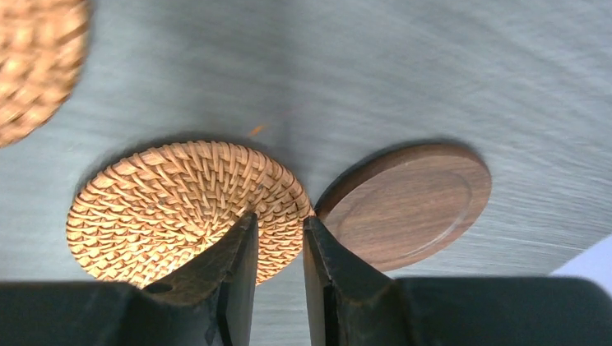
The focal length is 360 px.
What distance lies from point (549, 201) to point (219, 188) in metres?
0.191

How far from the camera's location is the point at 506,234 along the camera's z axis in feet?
0.751

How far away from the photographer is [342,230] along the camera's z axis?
0.564ft

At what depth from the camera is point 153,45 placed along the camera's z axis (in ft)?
0.316

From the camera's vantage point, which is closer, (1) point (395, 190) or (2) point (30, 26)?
(2) point (30, 26)

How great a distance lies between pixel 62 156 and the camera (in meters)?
0.112

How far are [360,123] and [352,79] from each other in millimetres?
20

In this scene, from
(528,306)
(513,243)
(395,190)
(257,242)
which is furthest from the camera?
(513,243)

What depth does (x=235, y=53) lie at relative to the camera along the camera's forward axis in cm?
10.4

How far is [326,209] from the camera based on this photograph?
0.159 m

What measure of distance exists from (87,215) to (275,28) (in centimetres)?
9.3

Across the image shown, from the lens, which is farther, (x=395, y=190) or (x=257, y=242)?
(x=395, y=190)

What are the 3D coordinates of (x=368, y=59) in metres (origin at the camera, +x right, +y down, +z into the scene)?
(0.020, -0.037, 0.117)

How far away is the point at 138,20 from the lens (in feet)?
0.298

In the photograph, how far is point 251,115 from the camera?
0.395 feet

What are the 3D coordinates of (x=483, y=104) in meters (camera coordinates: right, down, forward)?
(0.070, -0.027, 0.144)

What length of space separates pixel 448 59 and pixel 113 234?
13.8cm

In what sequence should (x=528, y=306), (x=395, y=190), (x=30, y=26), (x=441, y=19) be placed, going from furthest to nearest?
(x=395, y=190) → (x=441, y=19) → (x=30, y=26) → (x=528, y=306)

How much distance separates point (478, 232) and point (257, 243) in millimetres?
146

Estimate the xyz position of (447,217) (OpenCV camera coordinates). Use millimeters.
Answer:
(74, 23, 190)

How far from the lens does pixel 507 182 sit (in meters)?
0.187

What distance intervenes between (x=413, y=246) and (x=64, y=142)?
175mm

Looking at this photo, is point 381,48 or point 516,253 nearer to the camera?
point 381,48
